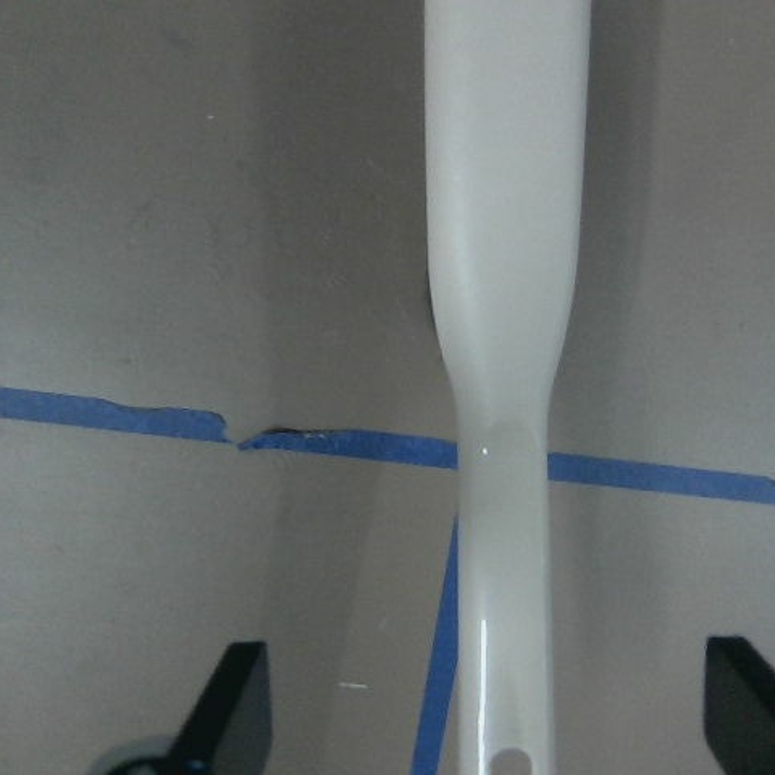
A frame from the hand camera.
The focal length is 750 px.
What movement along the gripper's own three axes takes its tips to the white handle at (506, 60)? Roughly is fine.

right by 0.01 m, up by 0.13 m and forward by 0.03 m

